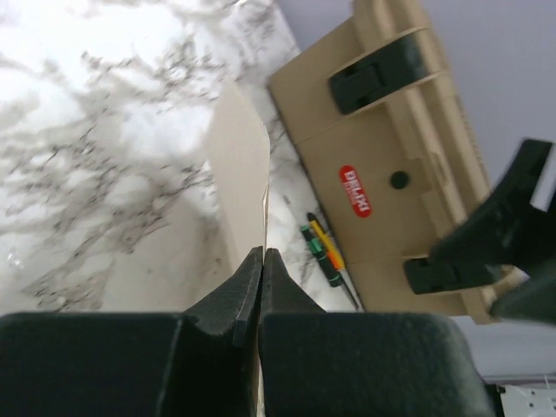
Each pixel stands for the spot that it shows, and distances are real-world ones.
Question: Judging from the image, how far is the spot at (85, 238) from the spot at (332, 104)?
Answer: 33.8 cm

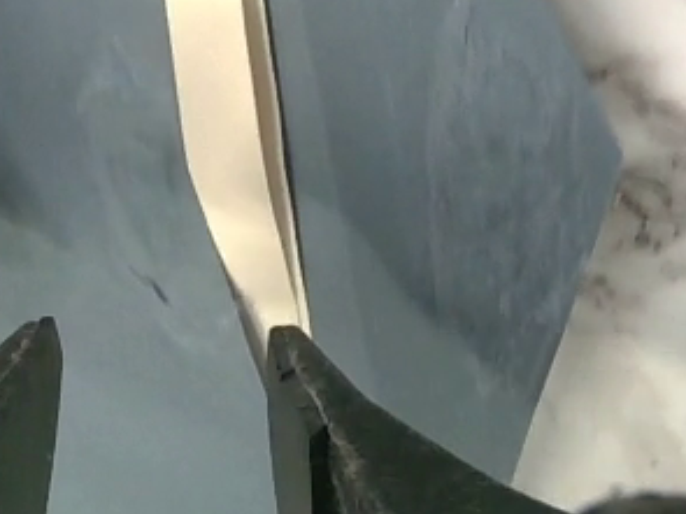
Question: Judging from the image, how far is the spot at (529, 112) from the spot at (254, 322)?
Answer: 7.5 cm

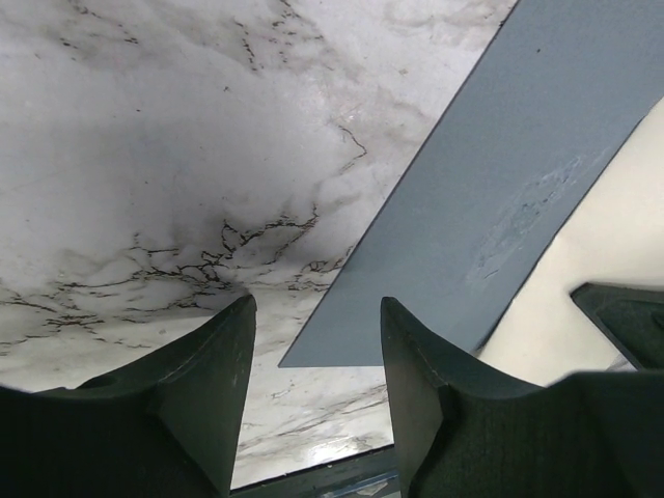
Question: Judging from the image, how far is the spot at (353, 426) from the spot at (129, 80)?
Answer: 25.0 cm

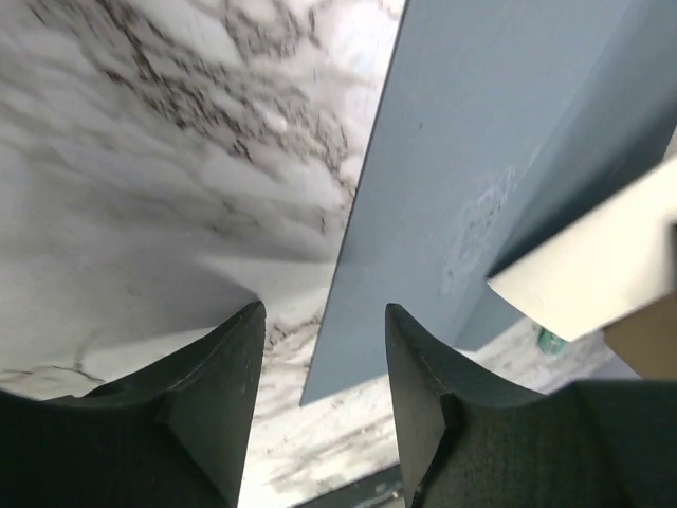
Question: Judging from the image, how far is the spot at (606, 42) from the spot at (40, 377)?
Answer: 22.2 cm

